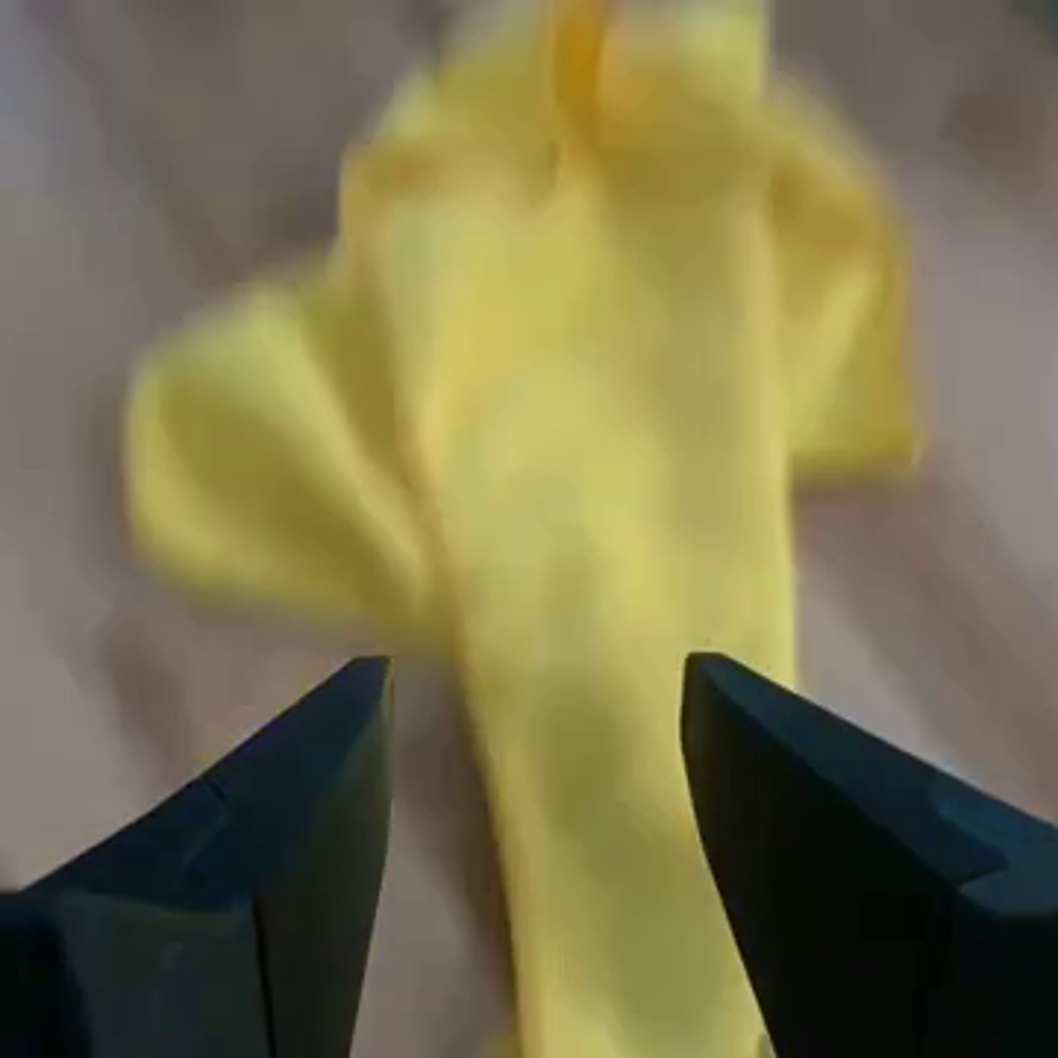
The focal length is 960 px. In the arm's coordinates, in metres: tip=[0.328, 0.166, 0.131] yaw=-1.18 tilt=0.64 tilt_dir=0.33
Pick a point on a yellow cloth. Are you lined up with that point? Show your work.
Yellow cloth: at (589, 442)
Going straight down, the gripper lands at: (480, 753)
Offset right in the picture ≈ 0.028 m
Offset up in the picture ≈ 0.079 m
Picture right, in the arm's axes = (cos(yaw), sin(yaw)) = (cos(-1.18), sin(-1.18)) = (0.381, -0.925)
Picture up, in the arm's axes = (-sin(yaw), cos(yaw)) = (0.925, 0.381)
Move = offset right × picture right + offset up × picture up = 0.028 × (0.381, -0.925) + 0.079 × (0.925, 0.381) = (0.084, 0.004) m
Target = tip + move = (0.328, 0.166) + (0.084, 0.004) = (0.412, 0.170) m
Distance to move = √(0.084² + 0.004²) = 0.084 m
Lined up (within 0.02 m)? 0.084 ≥ 0.02, so no
